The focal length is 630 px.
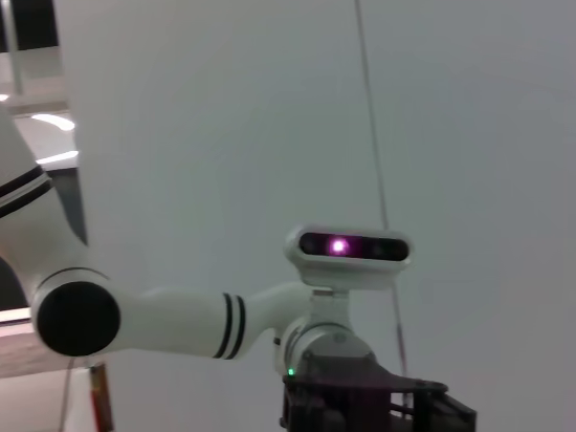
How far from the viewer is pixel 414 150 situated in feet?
2.798

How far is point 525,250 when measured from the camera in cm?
84.5

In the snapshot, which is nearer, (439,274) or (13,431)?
(439,274)

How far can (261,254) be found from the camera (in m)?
0.858

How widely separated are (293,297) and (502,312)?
399 mm

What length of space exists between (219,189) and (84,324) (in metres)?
0.409

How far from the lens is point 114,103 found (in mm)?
864

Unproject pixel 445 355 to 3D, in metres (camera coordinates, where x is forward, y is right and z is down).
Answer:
(0.844, 0.211, 0.187)

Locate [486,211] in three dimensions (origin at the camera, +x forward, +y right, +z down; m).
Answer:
(0.848, 0.266, -0.006)

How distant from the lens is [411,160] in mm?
853

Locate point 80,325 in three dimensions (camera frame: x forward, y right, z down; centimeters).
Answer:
(47.2, -15.3, 8.1)

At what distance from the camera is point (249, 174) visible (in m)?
0.860

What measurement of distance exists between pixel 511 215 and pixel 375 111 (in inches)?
9.02

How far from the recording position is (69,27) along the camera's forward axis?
86.3cm

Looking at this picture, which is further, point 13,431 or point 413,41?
point 13,431

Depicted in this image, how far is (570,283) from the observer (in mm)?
842

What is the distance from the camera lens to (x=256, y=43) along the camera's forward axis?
857 millimetres

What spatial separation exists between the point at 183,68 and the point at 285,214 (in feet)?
0.782

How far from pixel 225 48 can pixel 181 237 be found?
0.261 metres

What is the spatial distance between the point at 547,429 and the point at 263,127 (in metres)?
0.552
